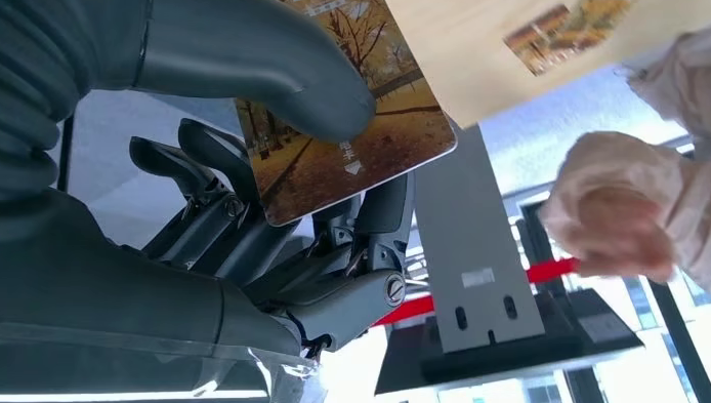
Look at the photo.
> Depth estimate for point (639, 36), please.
The depth is 41.7 cm.
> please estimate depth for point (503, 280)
94.7 cm from the camera.
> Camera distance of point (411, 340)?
The depth is 104.6 cm.
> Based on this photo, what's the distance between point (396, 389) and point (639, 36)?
They're about 77.4 cm apart.
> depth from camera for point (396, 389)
The camera is 92.7 cm from point (396, 389).
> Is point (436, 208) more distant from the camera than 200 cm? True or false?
False.
